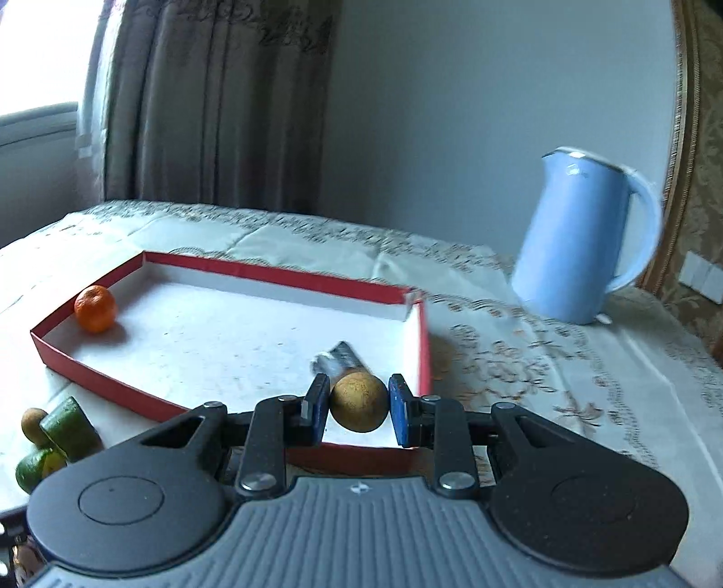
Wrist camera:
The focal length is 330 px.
the small round tan-brown fruit at (359, 403) vs the white floor at (485, 358) nearer camera	the small round tan-brown fruit
range to the spot at (124, 239)	45 centimeters
the spot at (399, 191) to the spot at (390, 301) depth separation	85 centimeters
dist the small round tan-brown fruit at (359, 403) to the spot at (378, 457)	7 centimeters
measured depth of the spot at (258, 16)	74 centimeters
